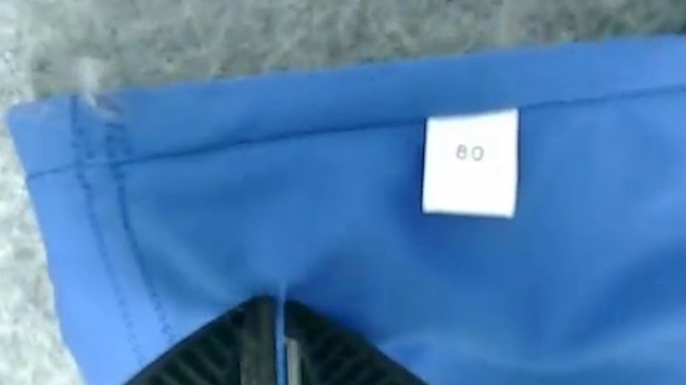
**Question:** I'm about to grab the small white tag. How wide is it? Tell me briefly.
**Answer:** About 1.5 cm, judging by the image.

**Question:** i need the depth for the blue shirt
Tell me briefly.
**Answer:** 11.8 cm or so.

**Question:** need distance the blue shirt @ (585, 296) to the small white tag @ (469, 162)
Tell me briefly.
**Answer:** ~3.3 cm

